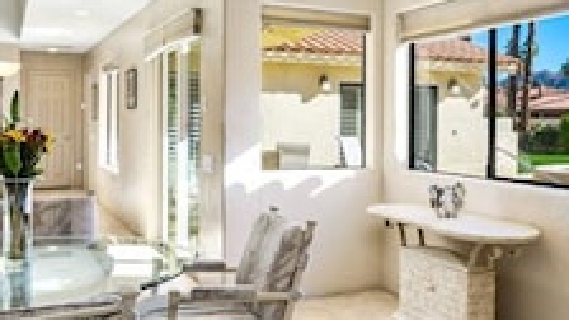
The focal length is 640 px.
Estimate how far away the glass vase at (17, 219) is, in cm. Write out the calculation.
Opposite edges: (17, 177), (17, 262)
Real span ≈ 34.8 cm
Span in pixels = 262 − 177 = 85 px
Distance = focal length × real span / span in pixels = 640 × 34.8 / 85 = 262.0 cm
